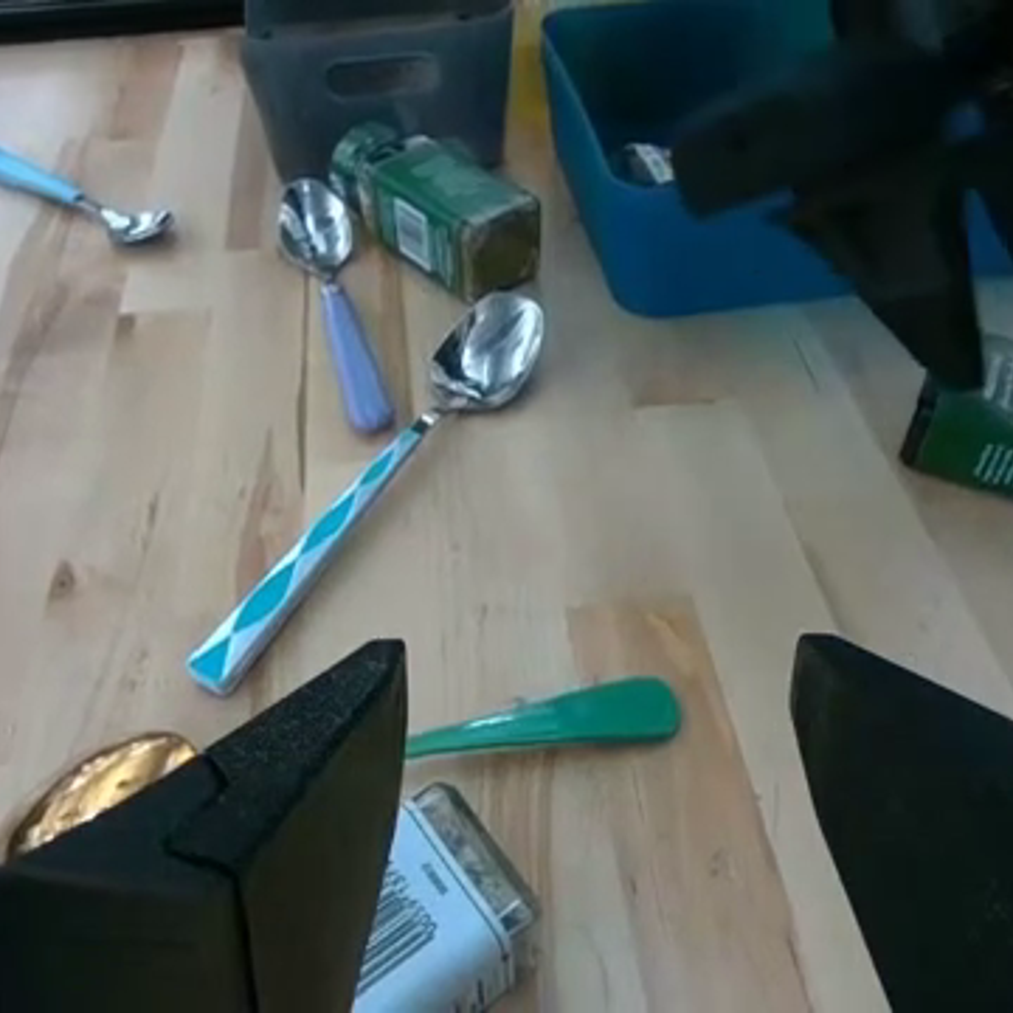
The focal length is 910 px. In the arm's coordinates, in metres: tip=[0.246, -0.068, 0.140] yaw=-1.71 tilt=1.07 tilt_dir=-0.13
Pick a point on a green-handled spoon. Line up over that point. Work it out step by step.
Green-handled spoon: at (620, 713)
Where the gripper would land: (571, 1003)
Error right in the picture ~ 0.017 m
Error up in the picture ~ 0.078 m
Picture right, in the arm's axes = (cos(yaw), sin(yaw)) = (cos(-1.71), sin(-1.71)) = (-0.139, -0.990)
Picture up, in the arm's axes = (-sin(yaw), cos(yaw)) = (0.990, -0.139)
Move = error right * picture right + error up * picture up = 0.017 * (-0.139, -0.990) + 0.078 * (0.990, -0.139) = (0.075, -0.028) m
Goal = tip + move = (0.246, -0.068) + (0.075, -0.028) = (0.321, -0.096) m
Distance to move = sqrt(0.075**2 + (-0.028)**2) = 0.080 m
Lined up before the move (within 0.02 m)? 0.080 >= 0.02, so no
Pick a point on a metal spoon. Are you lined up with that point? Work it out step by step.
Metal spoon: at (485, 361)
Where the gripper would land: (571, 1003)
Error right in the picture ~ -0.026 m
Error up in the picture ~ 0.230 m
Picture right, in the arm's axes = (cos(yaw), sin(yaw)) = (cos(-1.71), sin(-1.71)) = (-0.139, -0.990)
Picture up, in the arm's axes = (-sin(yaw), cos(yaw)) = (0.990, -0.139)
Move = error right * picture right + error up * picture up = -0.026 * (-0.139, -0.990) + 0.230 * (0.990, -0.139) = (0.231, -0.006) m
Goal = tip + move = (0.246, -0.068) + (0.231, -0.006) = (0.477, -0.074) m
Distance to move = sqrt(0.231**2 + (-0.006)**2) = 0.231 m
Lined up (within 0.02 m)? 0.231 >= 0.02, so no
